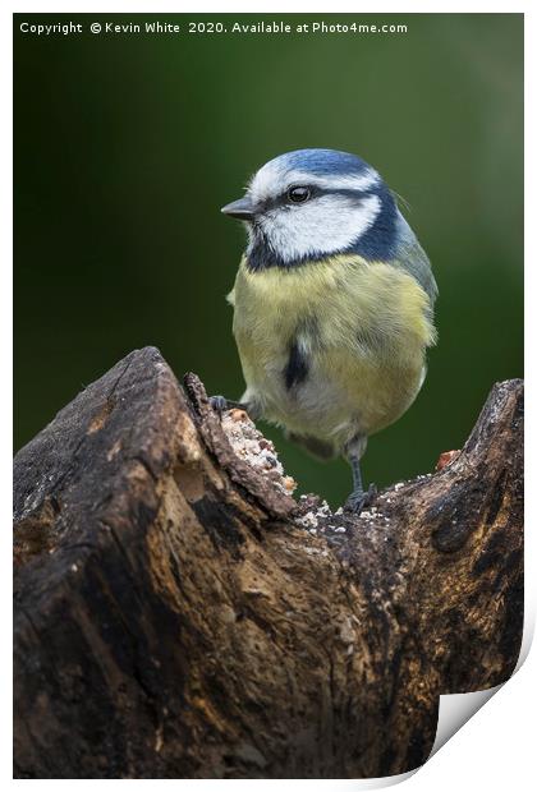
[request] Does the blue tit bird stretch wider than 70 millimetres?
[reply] no
